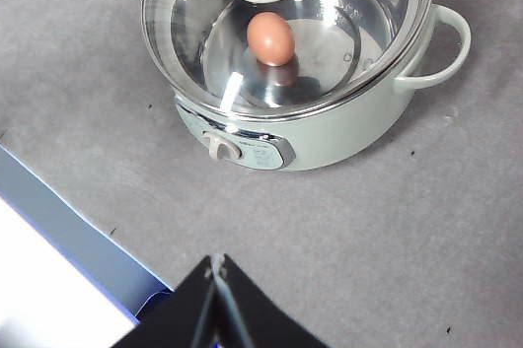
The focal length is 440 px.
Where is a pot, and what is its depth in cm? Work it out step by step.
Location: (308, 134)
Opposite edges: (152, 58), (466, 58)
Size in pixels = 466 − 152 = 314 px
Real size ≈ 25.0 cm
Depth = focal length × real size ÷ size in pixels = 440 × 25.0 ÷ 314 = 35.0 cm
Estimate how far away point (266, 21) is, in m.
0.416
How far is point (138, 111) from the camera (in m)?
0.545
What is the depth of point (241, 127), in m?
0.362
